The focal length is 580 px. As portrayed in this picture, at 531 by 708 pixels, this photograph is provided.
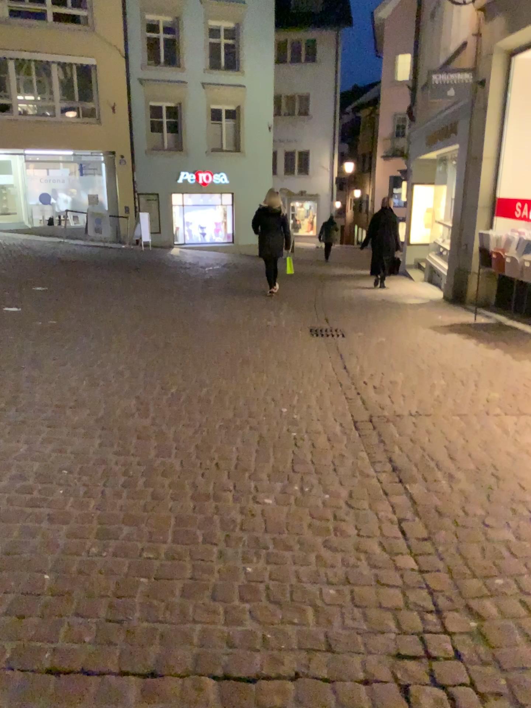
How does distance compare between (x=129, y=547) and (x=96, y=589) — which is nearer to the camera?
(x=96, y=589)

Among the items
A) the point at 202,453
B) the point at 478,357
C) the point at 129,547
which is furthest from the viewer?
the point at 478,357

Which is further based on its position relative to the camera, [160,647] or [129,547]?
[129,547]

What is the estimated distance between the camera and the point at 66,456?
9.58ft

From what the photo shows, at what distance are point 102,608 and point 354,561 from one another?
92 cm

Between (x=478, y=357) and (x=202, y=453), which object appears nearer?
(x=202, y=453)

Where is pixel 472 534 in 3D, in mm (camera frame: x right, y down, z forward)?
(858, 772, 2396)

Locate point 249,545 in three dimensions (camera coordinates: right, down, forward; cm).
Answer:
(-6, 77, 227)

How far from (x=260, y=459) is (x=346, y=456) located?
461mm

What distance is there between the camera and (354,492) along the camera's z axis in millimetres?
2723

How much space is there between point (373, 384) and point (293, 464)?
1.49 metres

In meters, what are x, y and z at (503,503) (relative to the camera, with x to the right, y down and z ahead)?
(1.07, 0.71, 2.61)

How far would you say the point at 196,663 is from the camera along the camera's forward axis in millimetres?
1671

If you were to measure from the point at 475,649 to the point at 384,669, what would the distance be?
32 centimetres

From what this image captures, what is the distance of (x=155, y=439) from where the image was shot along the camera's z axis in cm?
316

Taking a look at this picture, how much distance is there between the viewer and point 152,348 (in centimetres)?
497

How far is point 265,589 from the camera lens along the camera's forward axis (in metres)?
2.02

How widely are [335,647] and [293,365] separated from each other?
3056 millimetres

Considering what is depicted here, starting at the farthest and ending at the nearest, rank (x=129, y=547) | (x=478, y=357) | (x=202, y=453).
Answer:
(x=478, y=357) > (x=202, y=453) > (x=129, y=547)

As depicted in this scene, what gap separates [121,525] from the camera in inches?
92.1

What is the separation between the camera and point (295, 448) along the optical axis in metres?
3.16

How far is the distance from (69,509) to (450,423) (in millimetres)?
2240

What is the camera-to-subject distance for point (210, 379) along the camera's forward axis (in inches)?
168
